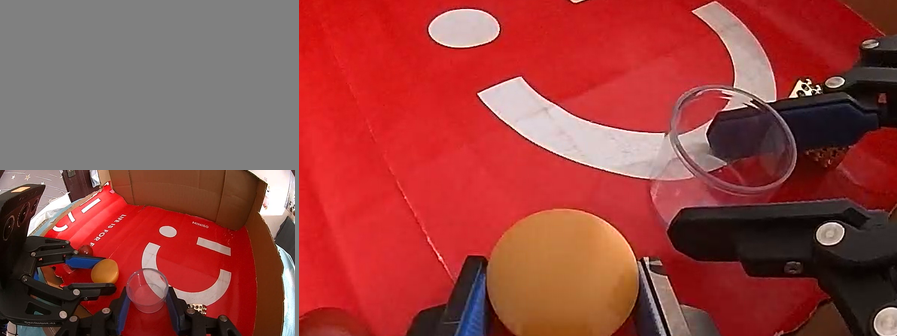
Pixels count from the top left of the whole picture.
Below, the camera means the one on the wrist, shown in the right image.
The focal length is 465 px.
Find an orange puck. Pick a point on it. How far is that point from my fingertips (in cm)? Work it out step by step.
Where the fingertips would meet: at (559, 273), depth ≈ 13.1 cm
Orange puck: at (562, 279), depth ≈ 10.9 cm
Ahead = object depth − fingertip depth = 10.9 − 13.1 = -2.2 cm
Right of the fingertips ≈ 0.1 cm
Down from the fingertips ≈ -0.4 cm
Distance = √(ahead² + right² + down²) = √((-2.2)² + 0.1² + (-0.4)²) = 2.2 cm
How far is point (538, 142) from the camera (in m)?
0.16
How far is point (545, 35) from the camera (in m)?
0.20
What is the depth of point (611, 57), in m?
0.19
